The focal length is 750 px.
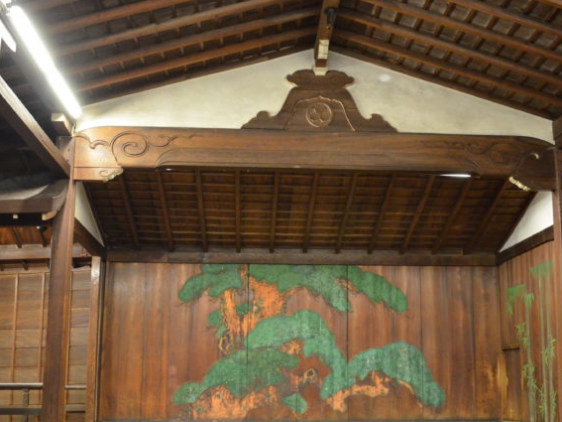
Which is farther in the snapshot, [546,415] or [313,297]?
[313,297]

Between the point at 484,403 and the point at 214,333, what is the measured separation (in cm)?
387

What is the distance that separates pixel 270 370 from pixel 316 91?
391 cm

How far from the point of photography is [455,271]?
10720mm

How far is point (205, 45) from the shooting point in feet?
27.3

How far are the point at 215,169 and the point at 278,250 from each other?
2161 millimetres

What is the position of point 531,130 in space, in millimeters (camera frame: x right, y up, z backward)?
(2946, 939, -8820)

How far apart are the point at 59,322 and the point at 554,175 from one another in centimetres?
579

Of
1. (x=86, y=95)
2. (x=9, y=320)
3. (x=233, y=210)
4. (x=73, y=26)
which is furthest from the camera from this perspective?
(x=9, y=320)

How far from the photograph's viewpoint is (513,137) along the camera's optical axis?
8707mm

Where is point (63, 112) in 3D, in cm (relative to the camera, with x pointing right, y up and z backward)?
(-231, 104, -800)

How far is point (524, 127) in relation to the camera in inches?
347

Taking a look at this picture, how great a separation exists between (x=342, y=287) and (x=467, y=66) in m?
3.63

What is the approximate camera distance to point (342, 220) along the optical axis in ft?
33.0

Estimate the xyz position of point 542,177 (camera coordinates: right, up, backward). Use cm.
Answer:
(304, 39, -869)

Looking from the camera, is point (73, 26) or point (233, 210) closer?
point (73, 26)

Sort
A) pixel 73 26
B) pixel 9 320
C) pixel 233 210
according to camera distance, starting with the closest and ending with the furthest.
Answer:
1. pixel 73 26
2. pixel 233 210
3. pixel 9 320

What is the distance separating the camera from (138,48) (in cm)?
781

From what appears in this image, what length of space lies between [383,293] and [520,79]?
363 centimetres

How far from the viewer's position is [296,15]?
8.05m

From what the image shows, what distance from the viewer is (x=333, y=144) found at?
27.8 ft

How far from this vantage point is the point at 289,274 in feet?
34.7

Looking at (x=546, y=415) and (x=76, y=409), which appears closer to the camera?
(x=546, y=415)
